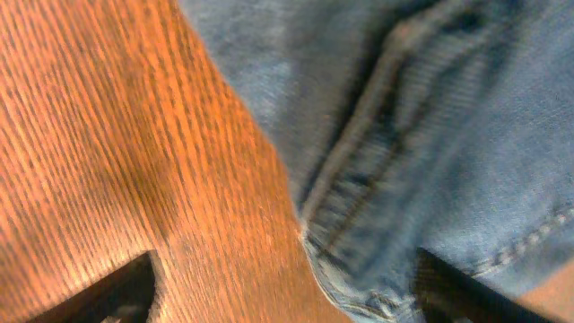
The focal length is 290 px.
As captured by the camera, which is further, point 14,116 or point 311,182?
point 311,182

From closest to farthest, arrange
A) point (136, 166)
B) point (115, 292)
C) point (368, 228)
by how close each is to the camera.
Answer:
point (115, 292) < point (136, 166) < point (368, 228)

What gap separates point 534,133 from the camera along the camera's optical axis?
0.12m

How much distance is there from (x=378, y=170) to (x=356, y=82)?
33 millimetres

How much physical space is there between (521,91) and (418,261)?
0.08 meters

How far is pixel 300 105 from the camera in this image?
9.6 centimetres

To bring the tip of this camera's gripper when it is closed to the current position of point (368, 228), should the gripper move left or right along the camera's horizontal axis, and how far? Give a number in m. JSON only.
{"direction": "right", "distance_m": 0.032}

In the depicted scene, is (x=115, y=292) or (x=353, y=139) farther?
(x=353, y=139)

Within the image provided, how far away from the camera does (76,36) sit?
7.5 cm

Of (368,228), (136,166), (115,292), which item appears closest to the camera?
(115,292)

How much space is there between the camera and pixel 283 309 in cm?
14.1

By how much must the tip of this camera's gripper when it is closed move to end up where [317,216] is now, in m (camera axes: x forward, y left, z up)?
(0.018, -0.013, 0.013)

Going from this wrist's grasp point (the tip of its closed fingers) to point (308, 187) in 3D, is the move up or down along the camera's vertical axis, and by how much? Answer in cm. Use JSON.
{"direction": "up", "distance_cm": 2.4}

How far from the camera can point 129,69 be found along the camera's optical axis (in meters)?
0.08

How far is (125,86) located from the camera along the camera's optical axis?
8.3 cm

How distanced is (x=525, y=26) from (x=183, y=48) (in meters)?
0.11

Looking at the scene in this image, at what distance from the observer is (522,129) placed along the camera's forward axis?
11.9 cm

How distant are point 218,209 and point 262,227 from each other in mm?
21

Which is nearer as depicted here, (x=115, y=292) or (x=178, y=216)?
(x=115, y=292)

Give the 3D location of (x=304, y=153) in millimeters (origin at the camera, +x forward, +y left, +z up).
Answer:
(104, -6, 3)

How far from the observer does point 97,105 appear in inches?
3.22

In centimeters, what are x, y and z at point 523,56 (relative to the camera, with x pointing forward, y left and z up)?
(10.3, -8.4, 3.8)

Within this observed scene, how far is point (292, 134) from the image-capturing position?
0.10 m

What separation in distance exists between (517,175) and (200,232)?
0.455ft

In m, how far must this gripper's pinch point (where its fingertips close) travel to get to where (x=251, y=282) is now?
0.04

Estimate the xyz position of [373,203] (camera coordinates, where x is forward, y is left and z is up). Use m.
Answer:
(0.109, -0.032, -0.015)
